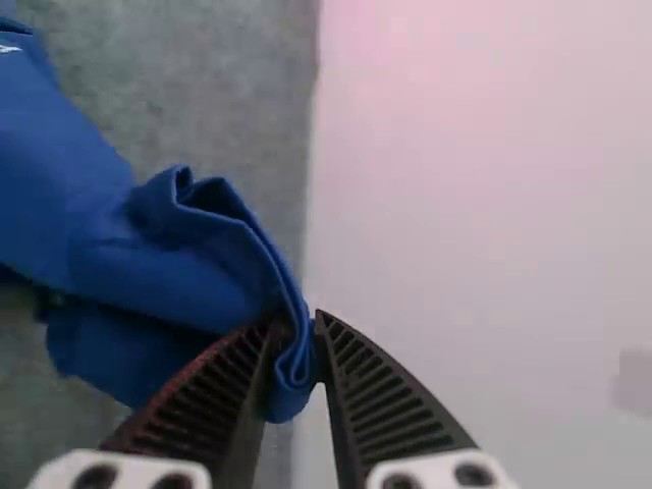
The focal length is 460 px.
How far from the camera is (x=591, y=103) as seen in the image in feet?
1.36

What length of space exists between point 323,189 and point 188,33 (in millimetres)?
221

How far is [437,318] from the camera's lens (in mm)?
481

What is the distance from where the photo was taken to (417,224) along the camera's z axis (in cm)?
49.4

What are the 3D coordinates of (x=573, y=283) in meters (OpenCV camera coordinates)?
(0.214, 0.035, 0.417)

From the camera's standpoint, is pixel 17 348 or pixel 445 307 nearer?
pixel 17 348

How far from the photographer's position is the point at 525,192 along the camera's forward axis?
440mm

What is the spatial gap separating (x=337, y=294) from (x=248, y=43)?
0.944 ft

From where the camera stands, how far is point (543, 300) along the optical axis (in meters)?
0.43

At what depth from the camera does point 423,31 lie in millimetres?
501

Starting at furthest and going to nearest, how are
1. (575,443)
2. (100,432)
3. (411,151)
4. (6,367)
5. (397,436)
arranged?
(411,151) > (575,443) > (100,432) > (6,367) > (397,436)

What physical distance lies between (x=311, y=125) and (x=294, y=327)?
46.4 cm

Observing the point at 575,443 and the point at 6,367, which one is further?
the point at 575,443

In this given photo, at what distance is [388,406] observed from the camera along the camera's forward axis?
93 millimetres

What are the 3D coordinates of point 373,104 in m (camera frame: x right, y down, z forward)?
(0.042, -0.159, 0.522)

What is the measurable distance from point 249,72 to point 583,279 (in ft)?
1.24

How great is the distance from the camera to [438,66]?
1.616 ft
